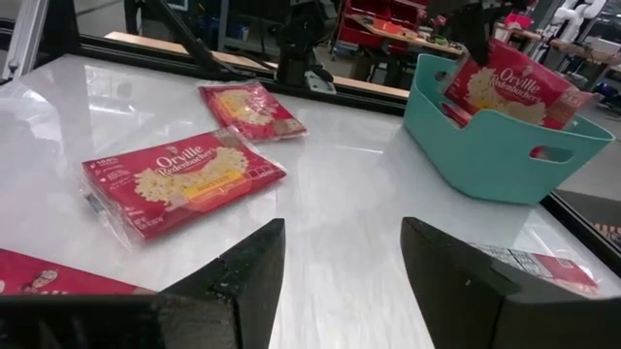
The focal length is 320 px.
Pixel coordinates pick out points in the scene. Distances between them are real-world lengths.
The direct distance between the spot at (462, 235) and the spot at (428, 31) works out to 322.5 centimeters.
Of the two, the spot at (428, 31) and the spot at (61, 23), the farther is the spot at (428, 31).
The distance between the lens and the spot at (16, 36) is 40.1 centimeters.
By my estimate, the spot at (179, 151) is 32.3 centimeters from the camera.
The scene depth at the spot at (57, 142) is 30.8 centimeters.
